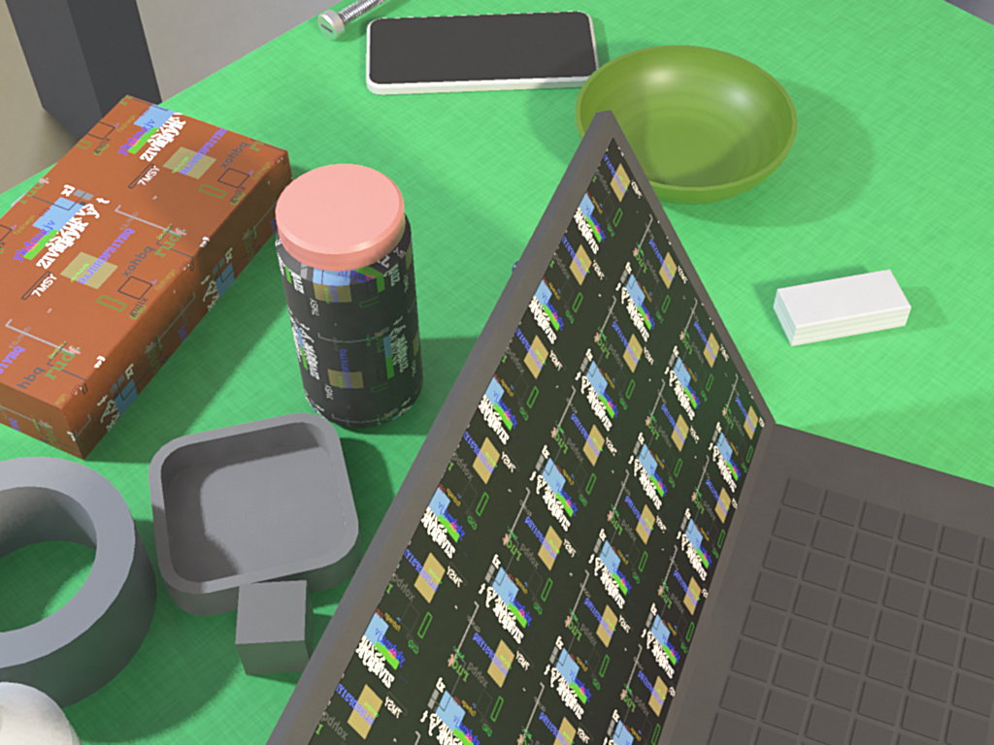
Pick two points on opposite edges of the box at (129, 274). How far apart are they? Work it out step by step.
Real size: about 12.3 cm
Edges: (29, 190), (193, 328)
Size in pixels = sqrt((193 - 29)^2 + (328 - 190)^2) = 214 px
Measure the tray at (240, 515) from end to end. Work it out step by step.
Real size: about 9.5 cm
Edges: (155, 535), (350, 491)
Size in pixels = sqrt((350 - 155)^2 + (535 - 491)^2) = 200 px
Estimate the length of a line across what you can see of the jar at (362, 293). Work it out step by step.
Real size: about 6.1 cm
Edges: (288, 308), (414, 283)
Size in pixels = sqrt((414 - 288)^2 + (308 - 283)^2) = 128 px
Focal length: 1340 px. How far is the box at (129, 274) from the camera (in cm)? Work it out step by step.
Distance from the camera = focal length * real size / size in pixels = 1340 * 12.3 / 214 = 77.0 cm
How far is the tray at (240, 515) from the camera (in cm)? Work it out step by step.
Distance from the camera = focal length * real size / size in pixels = 1340 * 9.5 / 200 = 63.6 cm
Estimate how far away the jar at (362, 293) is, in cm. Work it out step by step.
Distance from the camera = focal length * real size / size in pixels = 1340 * 6.1 / 128 = 63.9 cm
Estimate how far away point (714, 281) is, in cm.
76.6
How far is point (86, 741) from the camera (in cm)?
59.5
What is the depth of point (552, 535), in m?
0.517
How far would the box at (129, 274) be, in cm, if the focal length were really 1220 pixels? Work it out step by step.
Distance from the camera = focal length * real size / size in pixels = 1220 * 12.3 / 214 = 70.1 cm
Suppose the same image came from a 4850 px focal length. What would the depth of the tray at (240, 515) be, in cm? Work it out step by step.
Distance from the camera = focal length * real size / size in pixels = 4850 * 9.5 / 200 = 230.4 cm
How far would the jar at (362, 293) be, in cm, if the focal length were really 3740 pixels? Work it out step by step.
Distance from the camera = focal length * real size / size in pixels = 3740 * 6.1 / 128 = 178.2 cm
